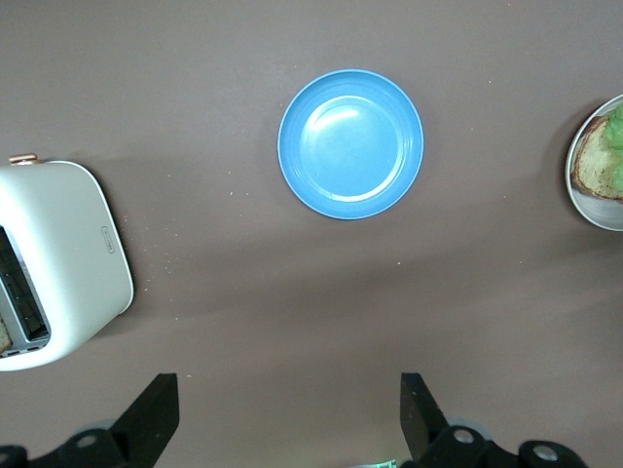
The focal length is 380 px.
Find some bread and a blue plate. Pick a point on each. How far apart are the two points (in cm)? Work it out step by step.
Bread: pixel (596, 163), depth ≈ 52.0 cm
Blue plate: pixel (351, 136), depth ≈ 52.1 cm
Gap in the image plane ≈ 34.2 cm
Depth gap = 52.1 - 52.0 = 0.1 cm
Distance = √(gap in the image plane² + depth gap²) = √(34.2² + 0.1²) = 34.2 cm
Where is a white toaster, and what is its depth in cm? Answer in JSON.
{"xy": [65, 282], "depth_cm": 41.0}
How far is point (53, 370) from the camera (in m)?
0.591
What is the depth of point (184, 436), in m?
0.628
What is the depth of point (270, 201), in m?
0.545
